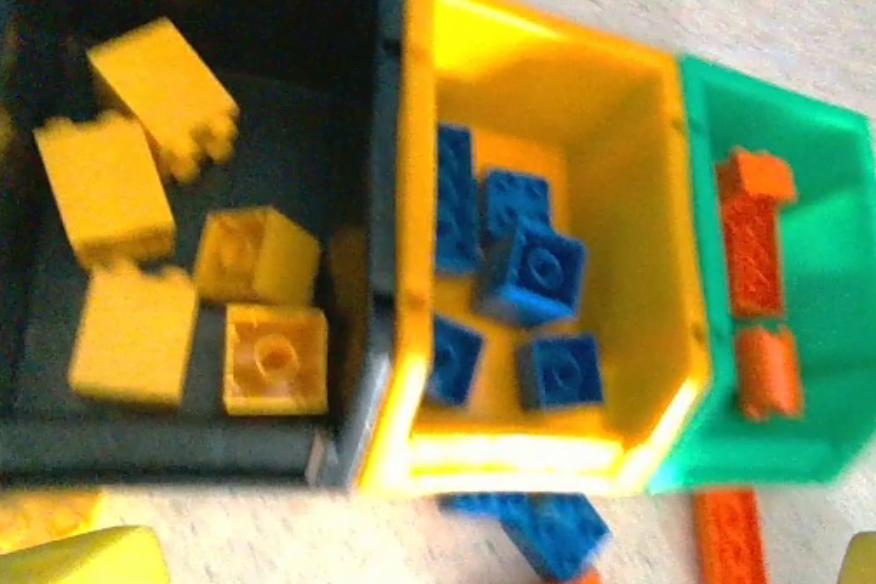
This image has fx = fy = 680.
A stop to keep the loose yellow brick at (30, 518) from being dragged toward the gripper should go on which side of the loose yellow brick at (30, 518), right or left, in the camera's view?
right

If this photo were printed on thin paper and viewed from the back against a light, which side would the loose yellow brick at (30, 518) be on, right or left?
right

